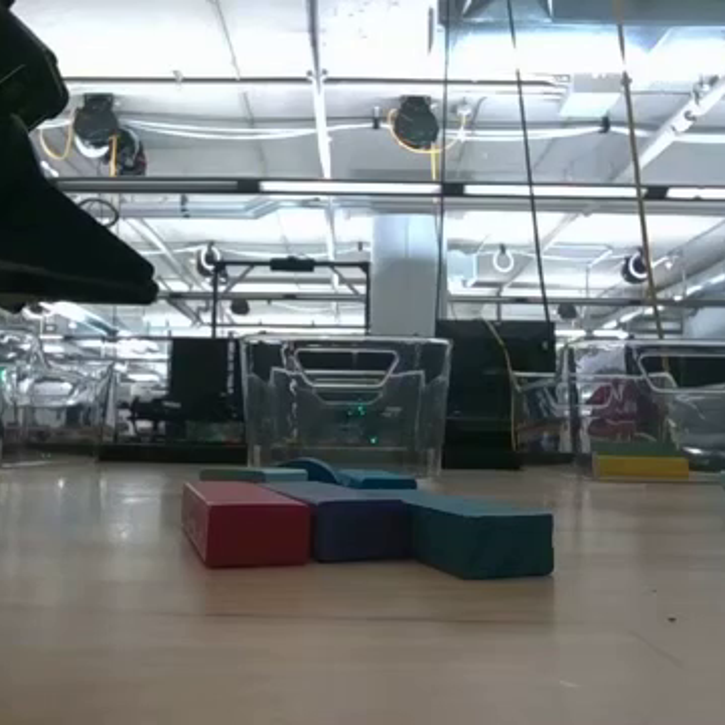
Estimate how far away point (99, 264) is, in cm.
27.5
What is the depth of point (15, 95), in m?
0.30
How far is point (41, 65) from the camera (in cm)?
29.8
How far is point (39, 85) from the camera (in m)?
0.31
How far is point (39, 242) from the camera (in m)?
0.27
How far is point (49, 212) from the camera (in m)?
0.27
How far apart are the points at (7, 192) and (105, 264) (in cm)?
4.7
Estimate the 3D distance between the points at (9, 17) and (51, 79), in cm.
3.1
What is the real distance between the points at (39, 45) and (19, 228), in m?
0.09
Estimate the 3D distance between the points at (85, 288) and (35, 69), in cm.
10.0
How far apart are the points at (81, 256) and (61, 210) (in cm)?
2.0
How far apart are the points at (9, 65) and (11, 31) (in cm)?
1.6
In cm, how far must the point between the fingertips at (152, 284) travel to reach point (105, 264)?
2.8
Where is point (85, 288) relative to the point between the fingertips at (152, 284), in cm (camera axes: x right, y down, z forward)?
-3.4, 0.1, 1.0
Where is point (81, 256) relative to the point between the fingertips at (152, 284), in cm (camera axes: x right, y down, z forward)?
-2.1, -0.8, -2.9
